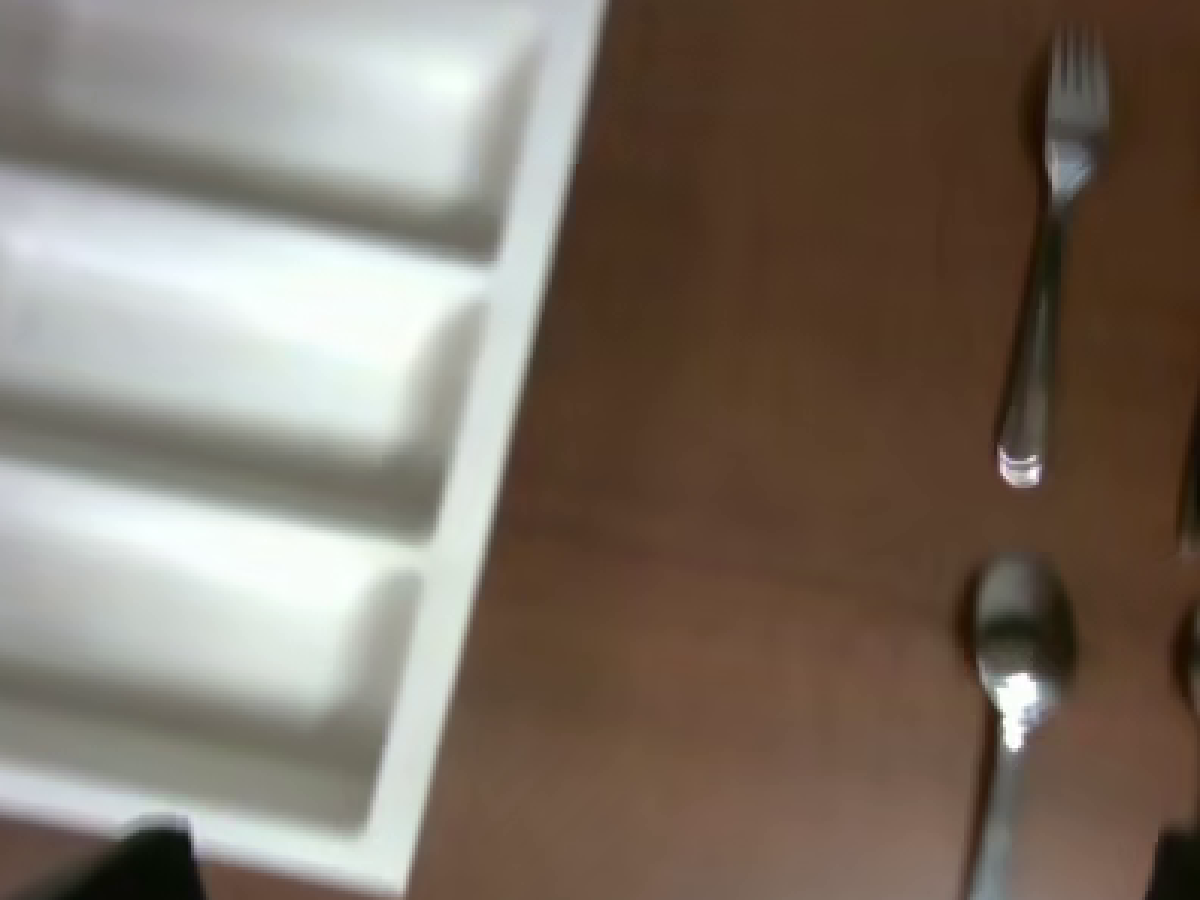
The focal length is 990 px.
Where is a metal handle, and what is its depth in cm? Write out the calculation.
Location: (1031, 368)
Edges: (1018, 486), (1046, 212)
Apparent size = √((1046 - 1018)² + (486 - 212)²) = 275 px
True size ≈ 11.5 cm
Distance = focal length × true size / apparent size = 990 × 11.5 / 275 = 41.4 cm
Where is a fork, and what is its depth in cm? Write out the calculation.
Location: (1080, 80)
Edges: (1025, 484), (1087, 34)
Apparent size = √((1087 - 1025)² + (484 - 34)²) = 454 px
True size ≈ 19.4 cm
Distance = focal length × true size / apparent size = 990 × 19.4 / 454 = 42.3 cm
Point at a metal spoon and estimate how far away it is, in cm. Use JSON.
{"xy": [1025, 634], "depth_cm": 39.0}
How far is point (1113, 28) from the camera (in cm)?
41.5
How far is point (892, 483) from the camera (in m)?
0.398
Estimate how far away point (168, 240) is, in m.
0.373
